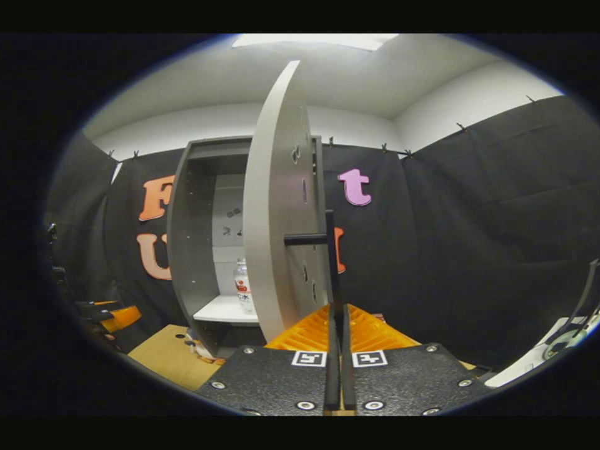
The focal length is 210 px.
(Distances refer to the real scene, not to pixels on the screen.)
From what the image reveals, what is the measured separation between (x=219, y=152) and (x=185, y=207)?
0.214 m

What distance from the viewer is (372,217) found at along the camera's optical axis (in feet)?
3.857

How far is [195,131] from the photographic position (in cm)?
170.3

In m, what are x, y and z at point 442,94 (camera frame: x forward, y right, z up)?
(1.520, 1.684, 1.977)

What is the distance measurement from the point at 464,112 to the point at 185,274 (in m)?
2.729

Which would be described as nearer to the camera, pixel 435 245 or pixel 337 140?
pixel 435 245

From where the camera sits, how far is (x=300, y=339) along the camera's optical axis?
0.090 m

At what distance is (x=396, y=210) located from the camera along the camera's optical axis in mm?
1213

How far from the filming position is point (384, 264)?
109.8 centimetres

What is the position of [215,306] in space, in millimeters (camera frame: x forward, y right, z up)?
(583, -302, -305)

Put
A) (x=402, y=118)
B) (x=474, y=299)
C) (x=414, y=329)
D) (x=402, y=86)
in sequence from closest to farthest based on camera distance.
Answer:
(x=474, y=299), (x=414, y=329), (x=402, y=86), (x=402, y=118)

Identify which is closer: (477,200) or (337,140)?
(477,200)

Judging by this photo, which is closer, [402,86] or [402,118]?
[402,86]

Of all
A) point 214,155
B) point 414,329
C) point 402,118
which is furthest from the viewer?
point 402,118

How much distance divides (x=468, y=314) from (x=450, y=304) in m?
0.140

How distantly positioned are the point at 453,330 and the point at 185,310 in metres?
1.330

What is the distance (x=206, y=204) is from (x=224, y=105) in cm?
198.7

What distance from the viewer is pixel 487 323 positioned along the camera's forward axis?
561 millimetres

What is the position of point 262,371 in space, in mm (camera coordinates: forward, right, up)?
(57, -19, -64)

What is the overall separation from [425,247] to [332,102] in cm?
242.6

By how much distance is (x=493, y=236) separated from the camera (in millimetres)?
652

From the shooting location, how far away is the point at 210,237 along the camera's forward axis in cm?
75.8

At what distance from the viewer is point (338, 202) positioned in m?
1.166
